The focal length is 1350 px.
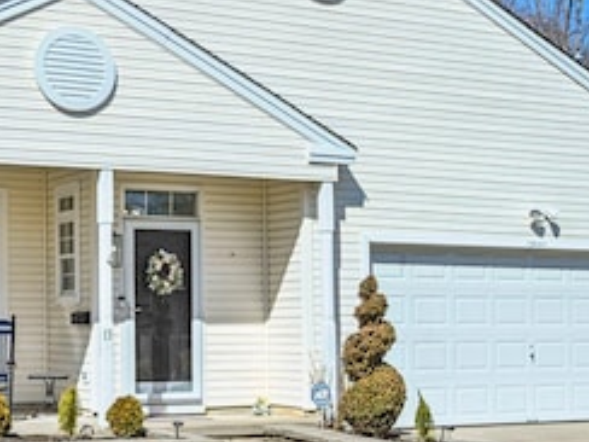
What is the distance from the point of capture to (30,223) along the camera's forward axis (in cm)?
1521

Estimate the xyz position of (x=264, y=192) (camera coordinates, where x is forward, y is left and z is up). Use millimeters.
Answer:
(15739, 355, 339)

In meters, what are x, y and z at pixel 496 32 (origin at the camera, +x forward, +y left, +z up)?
(16.89, -2.49, 2.34)

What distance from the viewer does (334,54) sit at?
52.3ft

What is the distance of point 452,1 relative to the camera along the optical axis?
16.7 metres

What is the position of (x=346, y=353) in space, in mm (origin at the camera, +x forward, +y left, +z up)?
(14344, -544, -1403)

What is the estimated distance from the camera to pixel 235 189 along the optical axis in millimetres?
15531

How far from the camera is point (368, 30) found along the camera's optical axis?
1618 centimetres

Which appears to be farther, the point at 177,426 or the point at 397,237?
the point at 397,237

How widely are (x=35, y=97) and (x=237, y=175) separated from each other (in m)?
2.39

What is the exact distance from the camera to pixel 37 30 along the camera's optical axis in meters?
12.9

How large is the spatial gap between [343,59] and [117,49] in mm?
3563

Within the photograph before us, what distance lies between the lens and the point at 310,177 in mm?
14509

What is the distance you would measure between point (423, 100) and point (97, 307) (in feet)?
16.8

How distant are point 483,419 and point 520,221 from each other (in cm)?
245

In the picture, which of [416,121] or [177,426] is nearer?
[177,426]

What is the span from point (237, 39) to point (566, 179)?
4.58m

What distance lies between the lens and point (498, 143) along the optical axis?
54.9 feet

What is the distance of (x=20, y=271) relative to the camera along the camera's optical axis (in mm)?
15129

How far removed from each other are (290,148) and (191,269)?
1.90m
